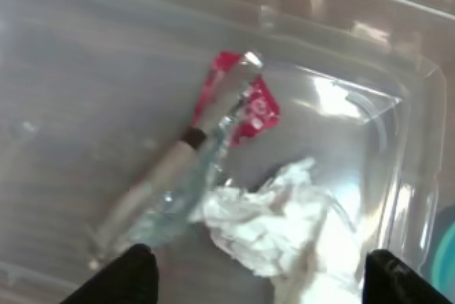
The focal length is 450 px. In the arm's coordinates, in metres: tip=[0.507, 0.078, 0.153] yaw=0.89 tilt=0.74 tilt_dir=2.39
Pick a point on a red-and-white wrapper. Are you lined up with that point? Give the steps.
Red-and-white wrapper: at (260, 110)
Spot straight below the gripper: (241, 252)
Error right in the picture ≈ 0.008 m
Error up in the picture ≈ 0.072 m
Picture right, in the arm's axes = (cos(yaw), sin(yaw)) = (cos(0.89), sin(0.89)) = (0.629, 0.777)
Picture up, in the arm's axes = (-sin(yaw), cos(yaw)) = (-0.777, 0.629)
Move = error right × picture right + error up × picture up = 0.008 × (0.629, 0.777) + 0.072 × (-0.777, 0.629) = (-0.051, 0.052) m
Target = tip + move = (0.507, 0.078) + (-0.051, 0.052) = (0.456, 0.130) m
Distance to move = √((-0.051)² + 0.052²) = 0.073 m
Lined up (within 0.02 m)? 0.073 ≥ 0.02, so no
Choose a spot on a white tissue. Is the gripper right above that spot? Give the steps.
White tissue: at (282, 240)
Spot straight below the gripper: (241, 252)
Error right in the picture ≈ 0.018 m
Error up in the picture ≈ 0.006 m
Picture right, in the arm's axes = (cos(yaw), sin(yaw)) = (cos(0.89), sin(0.89)) = (0.629, 0.777)
Picture up, in the arm's axes = (-sin(yaw), cos(yaw)) = (-0.777, 0.629)
Move = error right × picture right + error up × picture up = 0.018 × (0.629, 0.777) + 0.006 × (-0.777, 0.629) = (0.007, 0.018) m
Target = tip + move = (0.507, 0.078) + (0.007, 0.018) = (0.514, 0.096) m
Distance to move = √(0.007² + 0.018²) = 0.019 m
Lined up (within 0.02 m)? 0.019 < 0.02, so yes
